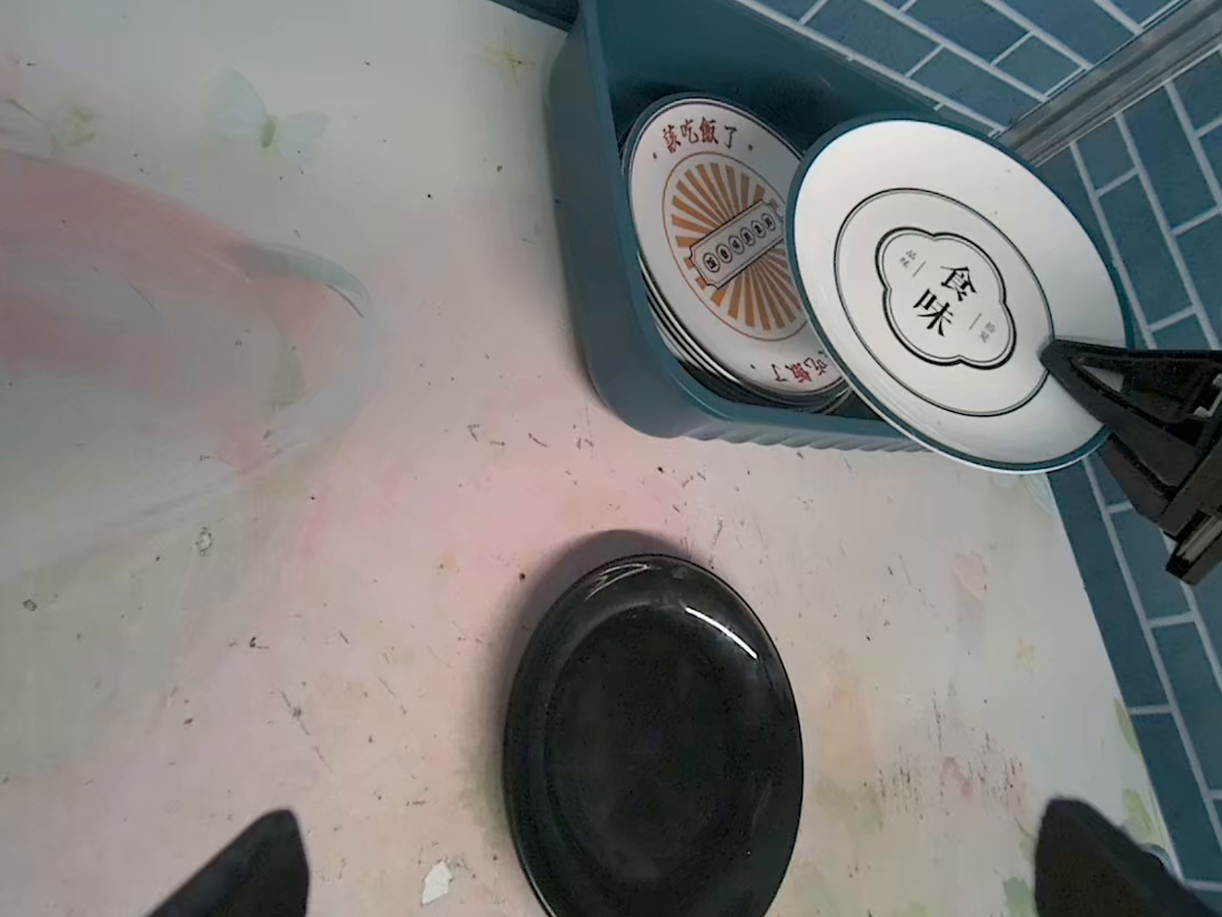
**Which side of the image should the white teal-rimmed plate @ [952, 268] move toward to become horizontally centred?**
left

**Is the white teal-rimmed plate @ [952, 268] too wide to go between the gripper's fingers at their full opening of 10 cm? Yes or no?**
yes

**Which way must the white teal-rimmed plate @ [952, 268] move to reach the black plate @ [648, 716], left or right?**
left

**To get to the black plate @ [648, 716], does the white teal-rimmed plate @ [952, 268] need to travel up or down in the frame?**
down

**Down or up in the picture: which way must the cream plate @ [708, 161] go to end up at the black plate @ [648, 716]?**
down

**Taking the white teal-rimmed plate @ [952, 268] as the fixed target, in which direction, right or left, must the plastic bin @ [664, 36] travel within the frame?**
right

